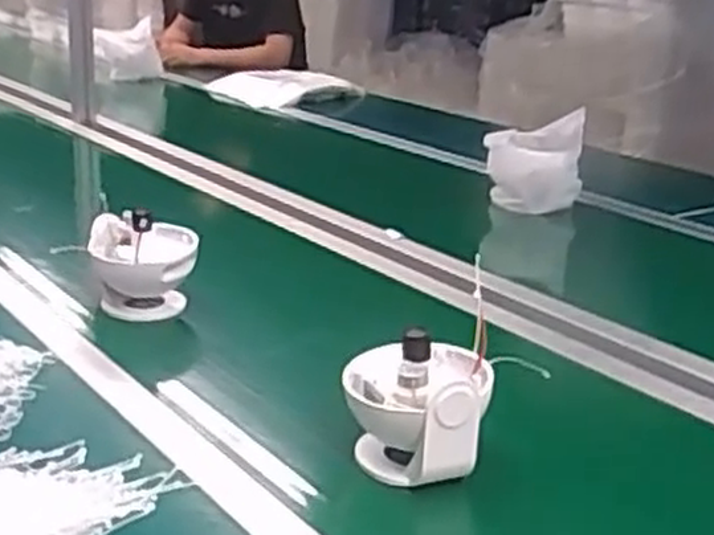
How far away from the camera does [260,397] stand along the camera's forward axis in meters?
0.94

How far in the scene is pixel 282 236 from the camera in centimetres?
147.5

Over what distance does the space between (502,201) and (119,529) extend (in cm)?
105.6

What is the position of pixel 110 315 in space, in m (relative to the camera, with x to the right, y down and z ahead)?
(-0.281, 0.055, 1.118)

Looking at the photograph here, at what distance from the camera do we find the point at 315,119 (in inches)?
92.58

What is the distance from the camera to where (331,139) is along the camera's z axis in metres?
2.31

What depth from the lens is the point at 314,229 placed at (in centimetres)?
144.5

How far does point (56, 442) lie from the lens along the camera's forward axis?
80.7 centimetres

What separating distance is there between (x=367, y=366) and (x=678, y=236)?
0.95m

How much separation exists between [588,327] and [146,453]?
1.796 feet

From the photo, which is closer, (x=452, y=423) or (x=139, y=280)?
(x=452, y=423)

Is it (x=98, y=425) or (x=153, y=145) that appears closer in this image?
(x=98, y=425)

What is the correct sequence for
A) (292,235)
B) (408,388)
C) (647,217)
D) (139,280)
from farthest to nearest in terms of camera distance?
(647,217) > (292,235) > (139,280) > (408,388)

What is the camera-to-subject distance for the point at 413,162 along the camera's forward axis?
2091 millimetres

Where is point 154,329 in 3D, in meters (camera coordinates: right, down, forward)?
(-0.231, 0.070, 1.119)

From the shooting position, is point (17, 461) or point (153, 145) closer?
point (17, 461)

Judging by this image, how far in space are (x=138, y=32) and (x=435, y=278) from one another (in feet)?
5.78

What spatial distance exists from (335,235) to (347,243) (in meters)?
0.03

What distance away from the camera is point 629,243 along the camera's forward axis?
161.8 centimetres

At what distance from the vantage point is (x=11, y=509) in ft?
2.30

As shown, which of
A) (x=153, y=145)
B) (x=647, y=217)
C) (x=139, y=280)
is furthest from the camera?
(x=153, y=145)

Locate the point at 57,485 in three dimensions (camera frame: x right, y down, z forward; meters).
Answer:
(-0.225, 0.164, 0.734)

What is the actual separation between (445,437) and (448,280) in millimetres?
538
